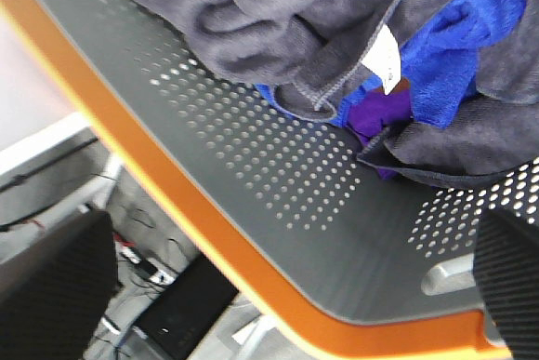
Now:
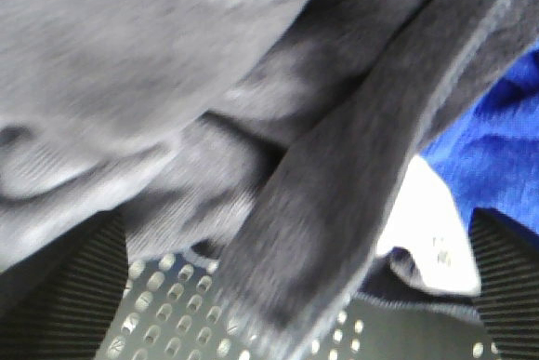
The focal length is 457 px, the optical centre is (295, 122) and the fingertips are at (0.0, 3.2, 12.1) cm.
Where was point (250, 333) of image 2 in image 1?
[303, 93]
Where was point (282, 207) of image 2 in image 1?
[329, 52]
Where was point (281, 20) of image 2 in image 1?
out of view
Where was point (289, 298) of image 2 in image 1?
[322, 81]
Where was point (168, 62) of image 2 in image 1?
out of view
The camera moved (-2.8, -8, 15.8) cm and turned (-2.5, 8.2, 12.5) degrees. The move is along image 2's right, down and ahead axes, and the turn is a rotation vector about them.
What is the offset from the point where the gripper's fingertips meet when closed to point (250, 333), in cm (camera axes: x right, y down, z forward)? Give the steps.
In image 1: (303, 93)
Lens distortion: small
Without the rotation = (303, 93) rotated by (2.5, -8.2, -12.5) degrees = (229, 79)
Disparity in y = 79 - 333 = -254 px
Pixels from centre = 79 - 122 = -43 px
Depth = (focal length × move down - pixels from centre × move ahead) / disparity = (457 × (-8) - (-43) × 15.8) / (-254) = (-3656 - (-679.4)) / (-254) = -2976.6 / (-254) = 11.7 cm
Right of the camera = (x - centre x) × depth / focal length = (250 - 295) × 11.7 / 457 = -1.2 cm
Down from the camera = (y - centre y) × depth / focal length = (333 - 122) × 11.7 / 457 = 5.4 cm
From the fingertips = (right, down, depth) - fingertips = (-1.2, 5.4, 11.7) - (0.0, 3.2, 12.1) = (-1.2, 2.2, -0.4) cm
If I closed now, would that point be between the fingertips? no
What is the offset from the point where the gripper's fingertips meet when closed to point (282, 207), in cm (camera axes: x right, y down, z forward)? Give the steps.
In image 1: (329, 52)
Lens distortion: small
Without the rotation = (329, 52) rotated by (2.5, -8.2, -12.5) degrees = (246, 33)
Disparity in y = 33 - 207 = -174 px
Pixels from centre = 33 - 122 = -89 px
Depth = (focal length × move down - pixels from centre × move ahead) / disparity = (457 × (-8) - (-89) × 15.8) / (-174) = (-3656 - (-1406.2)) / (-174) = -2249.8 / (-174) = 12.9 cm
Right of the camera = (x - centre x) × depth / focal length = (282 - 295) × 12.9 / 457 = -0.4 cm
Down from the camera = (y - centre y) × depth / focal length = (207 - 122) × 12.9 / 457 = 2.4 cm
From the fingertips = (right, down, depth) - fingertips = (-0.4, 2.4, 12.9) - (0.0, 3.2, 12.1) = (-0.4, -0.8, 0.8) cm
If I closed now, would that point be between the fingertips? maybe
